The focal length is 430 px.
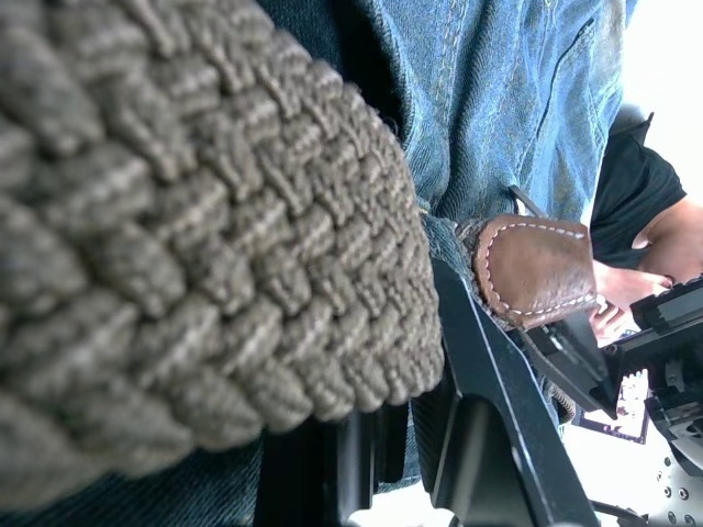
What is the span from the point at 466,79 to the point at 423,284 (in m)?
0.11

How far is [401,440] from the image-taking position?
68 millimetres

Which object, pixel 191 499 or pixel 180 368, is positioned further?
pixel 191 499

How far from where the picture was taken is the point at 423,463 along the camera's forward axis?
70mm

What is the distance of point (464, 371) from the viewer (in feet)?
0.20

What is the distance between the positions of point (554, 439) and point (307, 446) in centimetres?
3.4

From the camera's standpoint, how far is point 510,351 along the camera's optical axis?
0.07 metres

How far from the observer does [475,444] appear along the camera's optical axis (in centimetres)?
6.0

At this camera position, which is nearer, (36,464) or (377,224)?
(36,464)

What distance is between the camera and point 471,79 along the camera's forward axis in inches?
5.98

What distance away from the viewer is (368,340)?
0.06 meters

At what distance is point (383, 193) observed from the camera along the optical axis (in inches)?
2.43

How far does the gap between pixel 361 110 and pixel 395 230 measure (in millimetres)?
18

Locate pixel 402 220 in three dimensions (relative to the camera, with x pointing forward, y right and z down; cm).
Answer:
(6.3, 0.7, -0.6)

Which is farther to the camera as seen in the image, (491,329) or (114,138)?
(491,329)

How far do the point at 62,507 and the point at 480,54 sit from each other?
0.17m

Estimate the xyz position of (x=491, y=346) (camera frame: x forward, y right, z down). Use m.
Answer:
(0.067, 0.022, 0.013)

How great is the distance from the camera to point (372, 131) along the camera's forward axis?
0.06 meters

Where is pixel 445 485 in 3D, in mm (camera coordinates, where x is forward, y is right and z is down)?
(66, 14, 35)

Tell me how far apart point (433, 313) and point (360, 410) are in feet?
0.06
